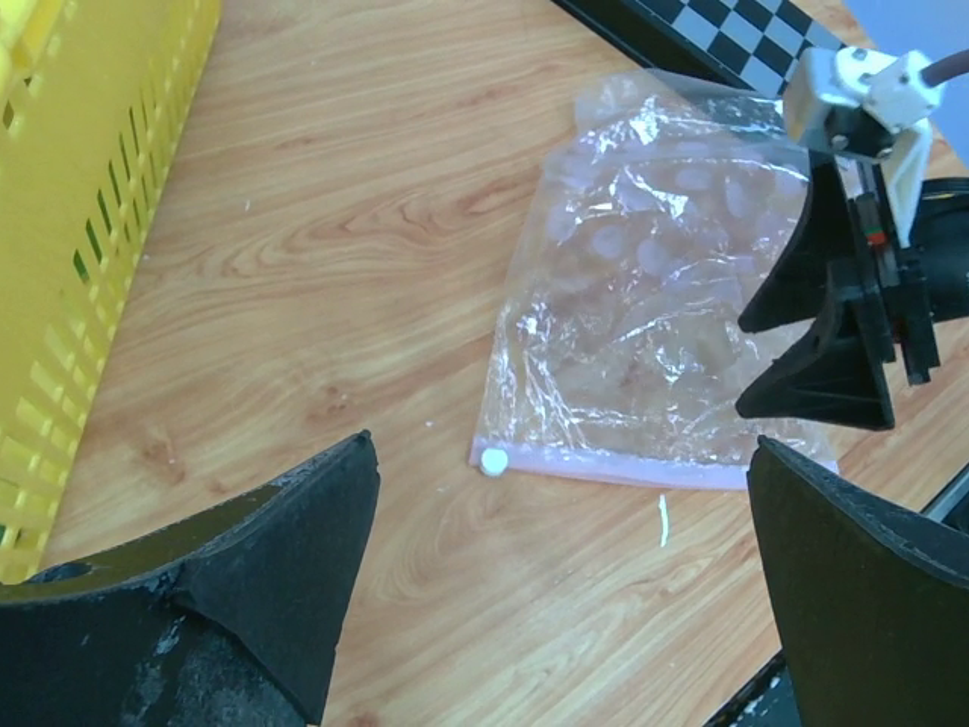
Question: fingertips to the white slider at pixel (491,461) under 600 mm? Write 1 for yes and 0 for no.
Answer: 1

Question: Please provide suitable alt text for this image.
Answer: A transparent slider bag on a wooden-looking tabletop, viewed from above between robotic gripper jaws.

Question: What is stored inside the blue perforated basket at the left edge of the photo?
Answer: The perforated basket at the left is yellow rather than blue, and its contents cannot be clearly identified.

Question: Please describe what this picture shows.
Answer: A clear plastic zip bag lies on a wood-grain surface between dark gripper jaws, with a second black gripper at the right, a yellow plastic basket at the left and part of a black-and-white checkered pattern at the top.

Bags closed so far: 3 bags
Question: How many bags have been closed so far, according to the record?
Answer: 3 bags

